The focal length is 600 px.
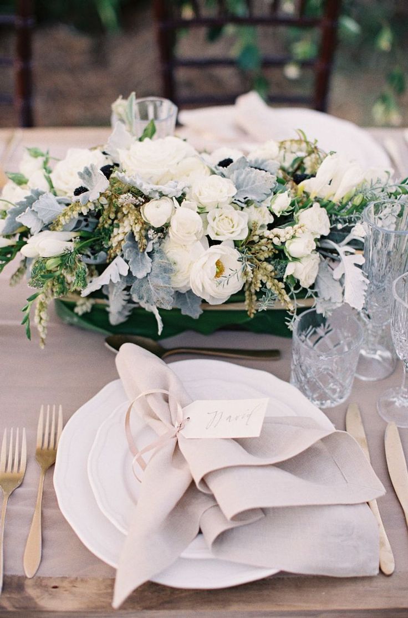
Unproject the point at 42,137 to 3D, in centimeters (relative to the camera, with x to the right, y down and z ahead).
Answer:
(-43, -45, 159)

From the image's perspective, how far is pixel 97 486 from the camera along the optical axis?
2.43 feet

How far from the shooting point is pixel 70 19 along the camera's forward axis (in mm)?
3609

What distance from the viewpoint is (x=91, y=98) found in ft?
12.1

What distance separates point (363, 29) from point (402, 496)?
337 centimetres

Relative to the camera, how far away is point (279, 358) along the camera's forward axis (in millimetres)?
1005

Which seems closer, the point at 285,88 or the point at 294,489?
the point at 294,489

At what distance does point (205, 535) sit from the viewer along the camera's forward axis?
67cm

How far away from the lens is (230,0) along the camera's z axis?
3.05m

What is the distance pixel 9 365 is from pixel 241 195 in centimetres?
47

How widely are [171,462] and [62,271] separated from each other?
0.32m

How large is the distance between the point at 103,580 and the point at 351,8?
3.51 meters

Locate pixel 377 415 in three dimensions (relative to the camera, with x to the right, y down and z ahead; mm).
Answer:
(261, 161, 901)

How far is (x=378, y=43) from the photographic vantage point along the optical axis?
136 inches

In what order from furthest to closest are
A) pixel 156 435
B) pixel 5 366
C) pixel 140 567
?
pixel 5 366 → pixel 156 435 → pixel 140 567

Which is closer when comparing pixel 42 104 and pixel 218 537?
pixel 218 537

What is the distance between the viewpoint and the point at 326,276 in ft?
3.01

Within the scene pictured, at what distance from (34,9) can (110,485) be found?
361cm

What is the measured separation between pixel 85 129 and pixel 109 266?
92 cm

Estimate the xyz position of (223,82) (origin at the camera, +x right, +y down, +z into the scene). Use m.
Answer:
(0.12, -1.40, 3.71)

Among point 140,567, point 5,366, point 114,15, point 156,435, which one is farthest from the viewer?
point 114,15

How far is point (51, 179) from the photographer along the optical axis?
0.99 meters
